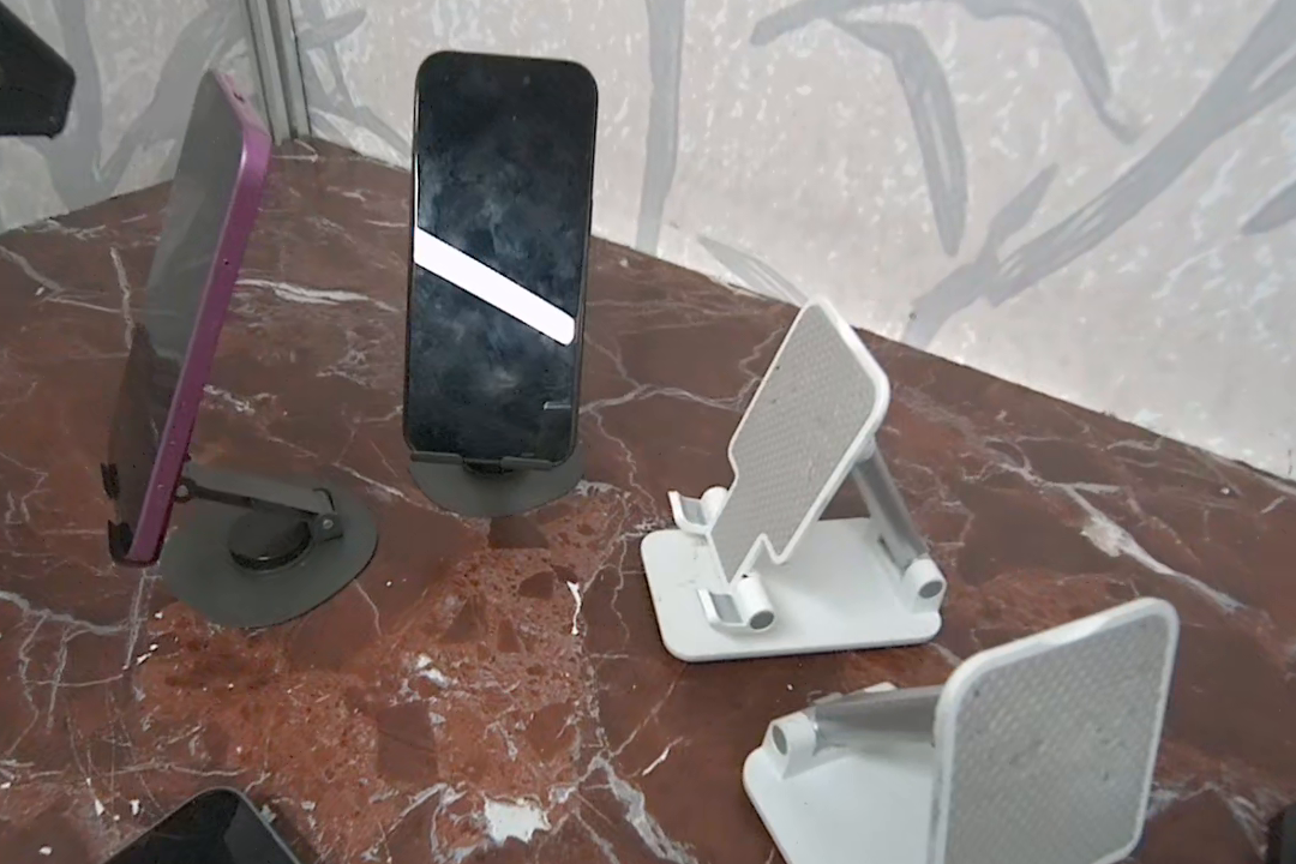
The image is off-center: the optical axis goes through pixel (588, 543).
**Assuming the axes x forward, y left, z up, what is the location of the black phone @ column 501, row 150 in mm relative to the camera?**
(318, 29, 145)

